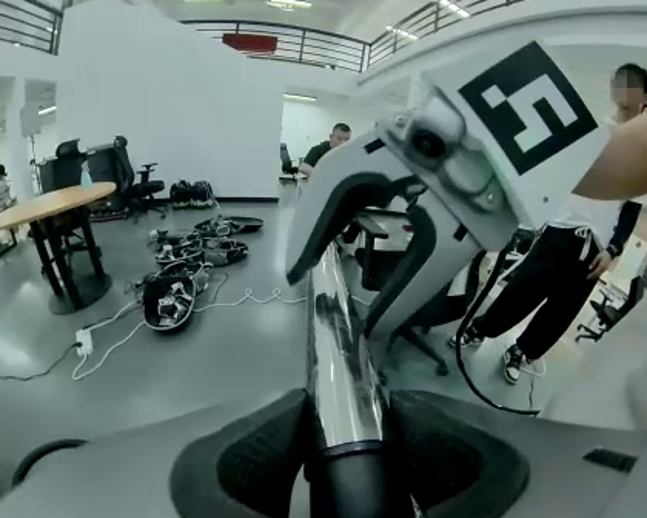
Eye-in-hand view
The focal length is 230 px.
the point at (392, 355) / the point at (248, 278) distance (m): 1.25
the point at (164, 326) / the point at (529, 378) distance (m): 2.31
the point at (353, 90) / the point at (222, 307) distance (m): 5.56
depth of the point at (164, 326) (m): 1.20
